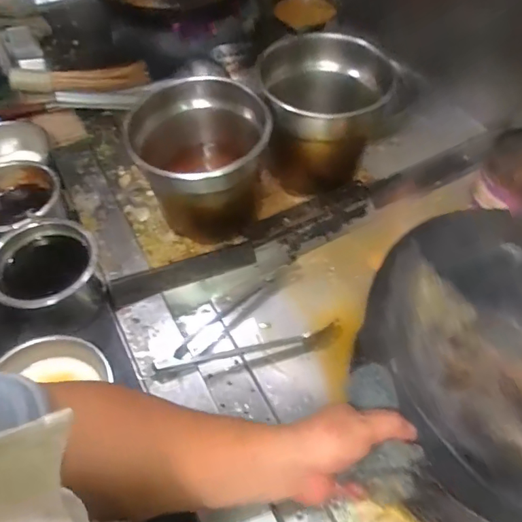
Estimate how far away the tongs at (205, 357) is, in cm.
72.8
